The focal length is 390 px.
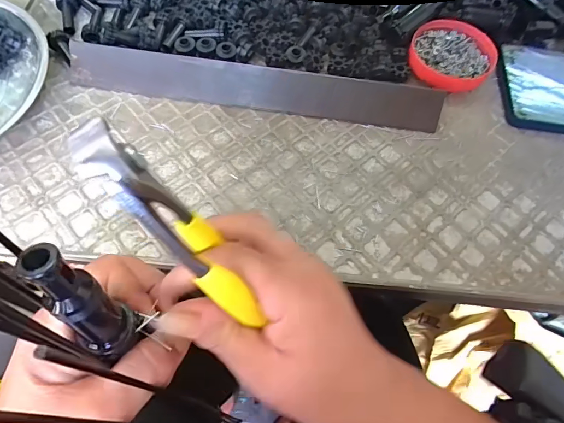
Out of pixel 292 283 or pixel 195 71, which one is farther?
pixel 195 71

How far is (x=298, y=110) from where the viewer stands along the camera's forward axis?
0.347 m

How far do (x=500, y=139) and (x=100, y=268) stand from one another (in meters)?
0.344

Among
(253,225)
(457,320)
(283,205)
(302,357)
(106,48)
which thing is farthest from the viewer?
(457,320)

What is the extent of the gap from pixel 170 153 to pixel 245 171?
6.3 cm

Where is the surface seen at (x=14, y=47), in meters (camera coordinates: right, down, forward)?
(-0.235, -0.145, 0.346)

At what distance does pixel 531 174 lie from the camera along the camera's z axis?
340mm

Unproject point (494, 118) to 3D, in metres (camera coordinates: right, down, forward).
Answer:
(0.198, -0.086, 0.366)

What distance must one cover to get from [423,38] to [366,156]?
0.154 metres

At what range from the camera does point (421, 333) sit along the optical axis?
93.8 centimetres

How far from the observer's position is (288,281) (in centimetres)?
16.9

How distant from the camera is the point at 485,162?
13.44 inches

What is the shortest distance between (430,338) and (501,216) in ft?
2.216

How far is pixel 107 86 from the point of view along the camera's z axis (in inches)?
13.60

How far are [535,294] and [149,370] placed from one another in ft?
0.904

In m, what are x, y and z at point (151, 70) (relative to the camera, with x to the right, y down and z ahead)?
(-0.114, -0.123, 0.343)

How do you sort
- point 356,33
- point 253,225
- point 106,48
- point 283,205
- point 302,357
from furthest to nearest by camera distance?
point 356,33
point 106,48
point 283,205
point 253,225
point 302,357

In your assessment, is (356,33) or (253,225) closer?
(253,225)

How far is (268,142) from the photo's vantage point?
331 mm

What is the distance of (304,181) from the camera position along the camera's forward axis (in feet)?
1.033

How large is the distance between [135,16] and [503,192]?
1.222 feet

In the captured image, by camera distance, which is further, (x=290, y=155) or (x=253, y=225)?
(x=290, y=155)

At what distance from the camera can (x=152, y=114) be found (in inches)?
13.23
